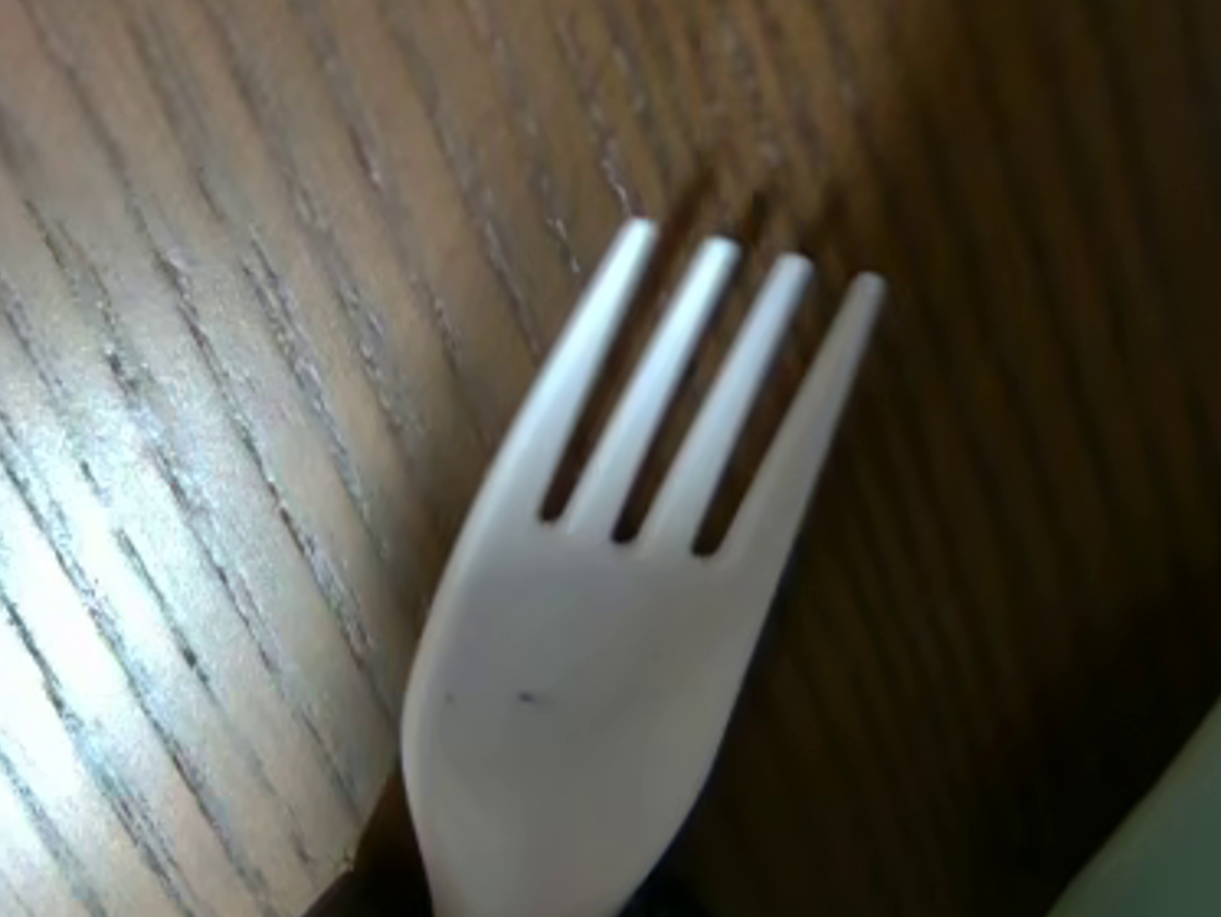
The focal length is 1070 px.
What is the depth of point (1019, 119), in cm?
7.3
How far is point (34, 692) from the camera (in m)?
0.087
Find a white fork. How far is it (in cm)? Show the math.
Pixel: (590, 630)
Edge pixels: (427, 628), (718, 736)
Apparent size = √((718 - 427)² + (736 - 628)²) = 310 px
Physical size ≈ 2.4 cm
Distance from the camera = focal length × physical size / apparent size = 1070 × 2.4 / 310 = 8.3 cm
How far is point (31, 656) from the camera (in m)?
0.086
